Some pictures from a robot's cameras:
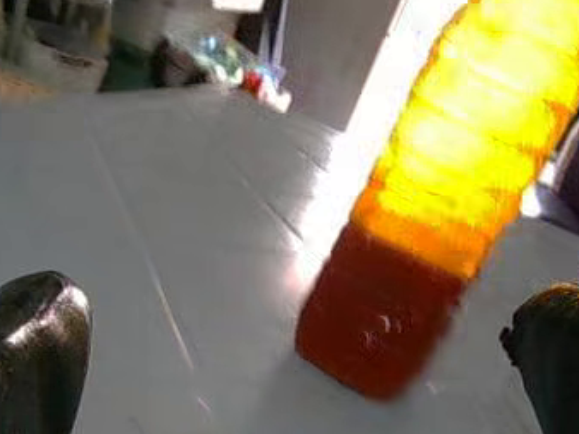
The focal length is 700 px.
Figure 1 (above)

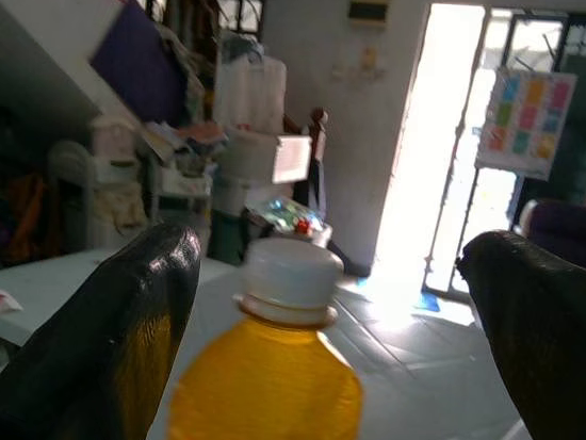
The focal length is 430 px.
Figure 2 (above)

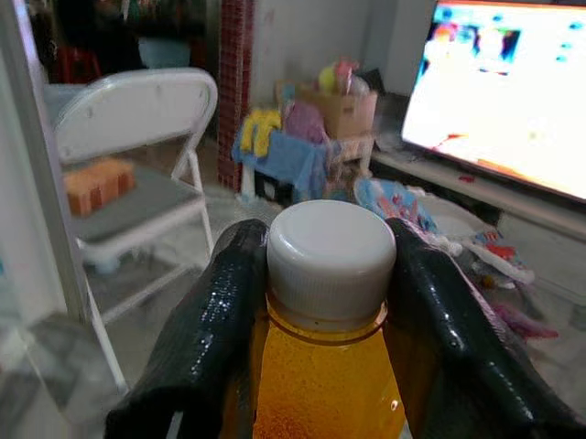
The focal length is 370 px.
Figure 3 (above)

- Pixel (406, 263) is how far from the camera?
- Approx. 8 centimetres
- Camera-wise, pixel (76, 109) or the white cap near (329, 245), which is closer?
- The white cap near (329, 245)
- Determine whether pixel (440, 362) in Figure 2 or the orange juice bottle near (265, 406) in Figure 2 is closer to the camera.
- The orange juice bottle near (265, 406) in Figure 2
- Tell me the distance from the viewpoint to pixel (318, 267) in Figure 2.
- Approx. 12 centimetres
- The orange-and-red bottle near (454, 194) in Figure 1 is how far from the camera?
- Approx. 25 centimetres
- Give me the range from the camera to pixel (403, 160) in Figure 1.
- Approx. 26 centimetres
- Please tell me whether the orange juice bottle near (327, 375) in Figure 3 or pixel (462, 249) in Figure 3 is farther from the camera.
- Pixel (462, 249) in Figure 3
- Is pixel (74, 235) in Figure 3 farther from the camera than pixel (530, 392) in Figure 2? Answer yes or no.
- Yes
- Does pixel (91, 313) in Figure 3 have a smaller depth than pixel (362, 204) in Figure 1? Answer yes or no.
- No
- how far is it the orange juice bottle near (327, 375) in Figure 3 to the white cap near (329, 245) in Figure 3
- Approx. 3 centimetres
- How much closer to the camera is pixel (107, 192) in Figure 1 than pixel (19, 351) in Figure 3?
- 65 centimetres
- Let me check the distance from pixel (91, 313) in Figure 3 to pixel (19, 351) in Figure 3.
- Approx. 38 centimetres
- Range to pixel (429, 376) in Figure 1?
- Approx. 32 centimetres
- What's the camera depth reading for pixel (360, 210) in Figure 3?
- Approx. 9 centimetres
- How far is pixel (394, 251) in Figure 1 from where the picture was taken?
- Approx. 26 centimetres
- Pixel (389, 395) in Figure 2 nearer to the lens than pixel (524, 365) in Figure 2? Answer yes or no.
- No
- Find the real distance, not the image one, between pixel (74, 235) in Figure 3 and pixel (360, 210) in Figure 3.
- Approx. 80 centimetres
